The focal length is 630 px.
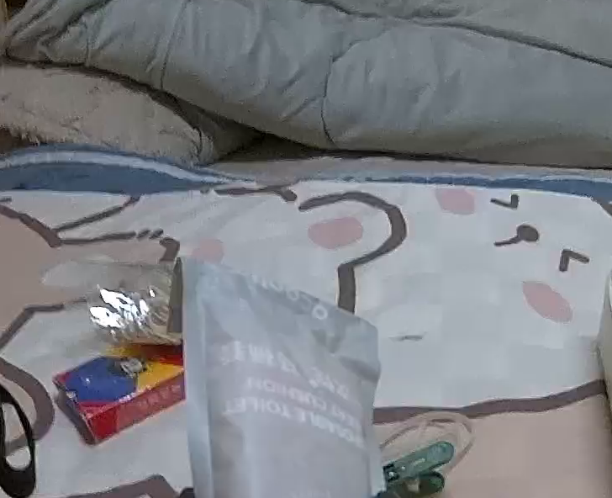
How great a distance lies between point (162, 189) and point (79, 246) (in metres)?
0.117

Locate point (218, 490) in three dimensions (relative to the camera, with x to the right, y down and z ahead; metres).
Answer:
(-0.017, 0.047, 0.115)

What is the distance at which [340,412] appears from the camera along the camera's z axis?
0.440 feet

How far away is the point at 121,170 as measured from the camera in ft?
2.076

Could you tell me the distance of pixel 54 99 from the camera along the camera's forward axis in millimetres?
666

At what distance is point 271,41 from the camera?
701 millimetres

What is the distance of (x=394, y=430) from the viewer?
30.1cm

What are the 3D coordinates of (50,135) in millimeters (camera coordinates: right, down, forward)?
(-283, -135, 654)

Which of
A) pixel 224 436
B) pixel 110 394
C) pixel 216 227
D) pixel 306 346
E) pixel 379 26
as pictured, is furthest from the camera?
pixel 379 26

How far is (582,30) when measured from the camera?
677mm

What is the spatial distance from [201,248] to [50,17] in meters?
0.368

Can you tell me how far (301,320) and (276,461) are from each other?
40 mm

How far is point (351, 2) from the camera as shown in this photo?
2.591ft

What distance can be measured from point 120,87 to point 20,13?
0.514ft

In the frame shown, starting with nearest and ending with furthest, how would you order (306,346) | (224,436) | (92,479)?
(224,436) → (306,346) → (92,479)

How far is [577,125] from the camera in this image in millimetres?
633

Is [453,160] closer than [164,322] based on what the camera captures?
No

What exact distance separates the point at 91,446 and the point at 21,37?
0.535 metres

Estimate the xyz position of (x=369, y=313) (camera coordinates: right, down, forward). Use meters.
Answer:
(0.041, 0.041, 0.399)

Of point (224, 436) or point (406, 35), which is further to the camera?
point (406, 35)

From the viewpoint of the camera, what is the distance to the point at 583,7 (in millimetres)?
706

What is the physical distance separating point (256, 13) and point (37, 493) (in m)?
0.611

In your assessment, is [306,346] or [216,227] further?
[216,227]
